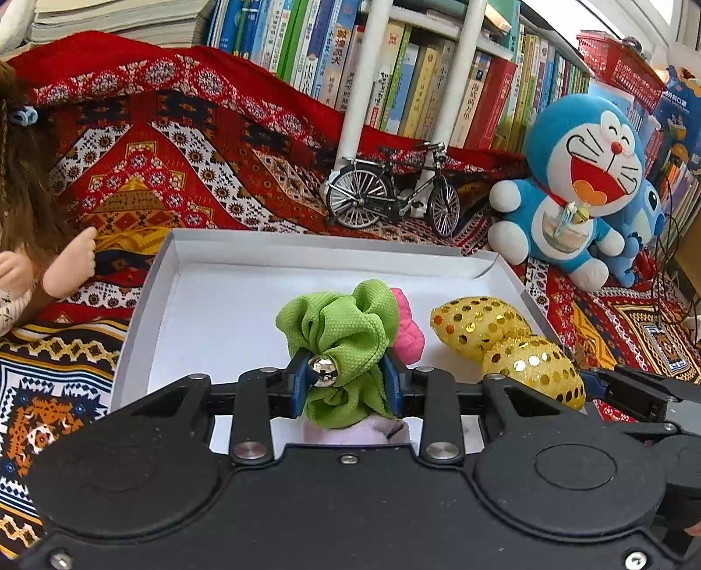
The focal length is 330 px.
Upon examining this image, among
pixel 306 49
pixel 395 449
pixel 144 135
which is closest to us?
pixel 395 449

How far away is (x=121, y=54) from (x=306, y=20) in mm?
180

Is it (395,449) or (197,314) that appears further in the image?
(197,314)

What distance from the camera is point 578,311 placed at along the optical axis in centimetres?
32.3

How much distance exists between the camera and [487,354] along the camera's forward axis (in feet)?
0.57

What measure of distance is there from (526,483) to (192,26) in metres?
0.34

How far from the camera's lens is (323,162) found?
352 mm

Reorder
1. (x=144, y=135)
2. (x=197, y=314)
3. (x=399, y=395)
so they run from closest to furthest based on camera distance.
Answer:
(x=399, y=395), (x=197, y=314), (x=144, y=135)

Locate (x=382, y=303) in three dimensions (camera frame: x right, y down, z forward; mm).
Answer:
(15, 12, 143)

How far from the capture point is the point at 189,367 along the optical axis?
17.7cm

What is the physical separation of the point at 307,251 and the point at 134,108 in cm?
21.1

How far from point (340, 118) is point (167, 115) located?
175 mm

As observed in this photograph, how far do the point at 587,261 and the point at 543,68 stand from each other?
0.981 feet

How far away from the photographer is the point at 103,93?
0.19 metres

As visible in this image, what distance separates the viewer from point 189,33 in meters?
0.20

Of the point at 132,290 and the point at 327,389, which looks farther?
the point at 132,290

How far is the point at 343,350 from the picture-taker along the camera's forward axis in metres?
0.13

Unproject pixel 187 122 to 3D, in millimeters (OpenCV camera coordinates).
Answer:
(-147, -142, 250)

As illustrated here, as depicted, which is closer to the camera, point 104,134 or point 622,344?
point 104,134

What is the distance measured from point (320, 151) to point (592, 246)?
1.285ft

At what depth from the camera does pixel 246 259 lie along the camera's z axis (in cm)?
24.8

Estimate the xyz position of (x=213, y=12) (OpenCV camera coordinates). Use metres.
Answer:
(-0.126, -0.247, 0.211)

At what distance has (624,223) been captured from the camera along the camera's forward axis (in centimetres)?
38.7
